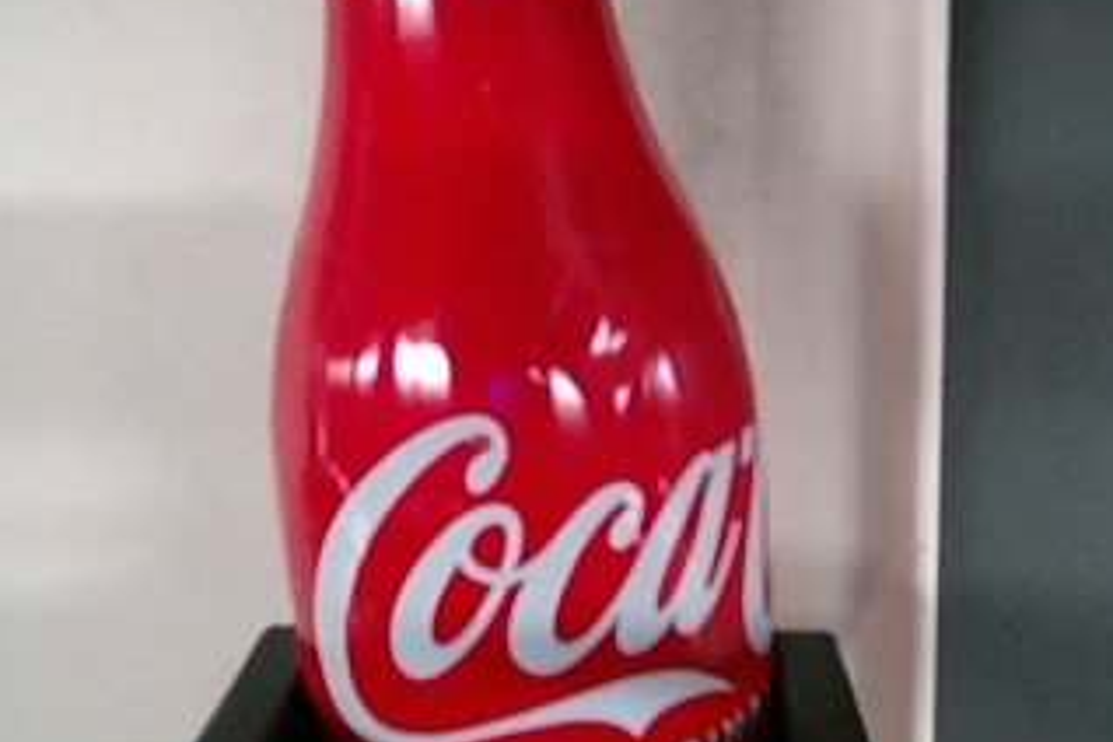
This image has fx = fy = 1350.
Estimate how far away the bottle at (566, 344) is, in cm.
12.4
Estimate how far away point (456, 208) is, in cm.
11.7
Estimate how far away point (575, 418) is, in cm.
11.5
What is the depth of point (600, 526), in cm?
11.7
